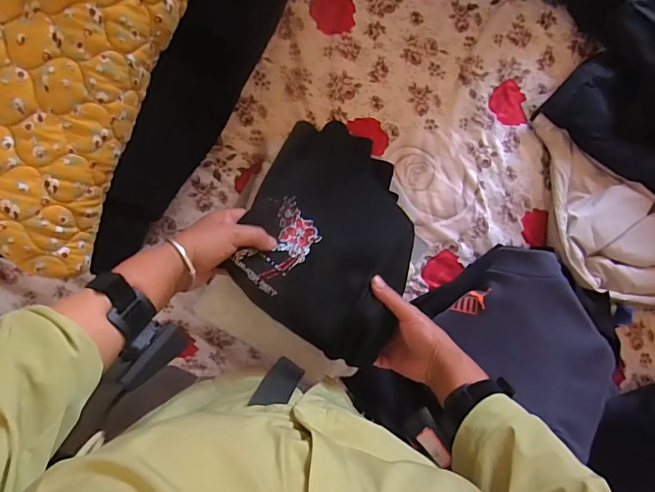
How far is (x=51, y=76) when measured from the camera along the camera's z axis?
0.371 metres

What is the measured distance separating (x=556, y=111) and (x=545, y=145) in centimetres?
5.5

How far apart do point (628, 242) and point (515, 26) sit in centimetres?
39.5

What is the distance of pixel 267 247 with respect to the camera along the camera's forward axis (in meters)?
0.468

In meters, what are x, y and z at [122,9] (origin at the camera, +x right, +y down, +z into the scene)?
(-0.176, -0.203, 0.374)

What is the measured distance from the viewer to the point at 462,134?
0.716 metres

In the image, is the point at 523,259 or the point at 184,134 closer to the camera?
the point at 184,134

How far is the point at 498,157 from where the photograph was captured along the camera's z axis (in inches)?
28.42

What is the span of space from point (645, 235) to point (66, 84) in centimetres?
81.7

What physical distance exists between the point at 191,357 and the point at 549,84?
74.5 cm

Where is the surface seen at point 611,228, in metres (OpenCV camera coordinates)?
(0.453, -0.028, 0.694)

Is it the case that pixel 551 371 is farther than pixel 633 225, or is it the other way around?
pixel 633 225

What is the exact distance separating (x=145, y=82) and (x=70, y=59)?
7.0 centimetres

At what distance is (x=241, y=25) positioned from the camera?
1.765 ft

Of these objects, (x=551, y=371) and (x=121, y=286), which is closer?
(x=121, y=286)

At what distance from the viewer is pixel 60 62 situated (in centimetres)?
37.0

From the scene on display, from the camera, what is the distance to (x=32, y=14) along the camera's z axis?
1.181 feet

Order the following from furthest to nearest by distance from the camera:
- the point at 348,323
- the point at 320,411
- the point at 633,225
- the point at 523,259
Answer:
1. the point at 633,225
2. the point at 523,259
3. the point at 348,323
4. the point at 320,411

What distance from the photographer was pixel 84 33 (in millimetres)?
369

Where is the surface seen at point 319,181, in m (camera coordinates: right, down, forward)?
(-0.010, -0.081, 0.549)

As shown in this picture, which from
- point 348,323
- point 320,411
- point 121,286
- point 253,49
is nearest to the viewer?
point 320,411

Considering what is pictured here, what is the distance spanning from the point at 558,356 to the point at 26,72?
2.189 ft

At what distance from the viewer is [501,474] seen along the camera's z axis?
36.8 centimetres
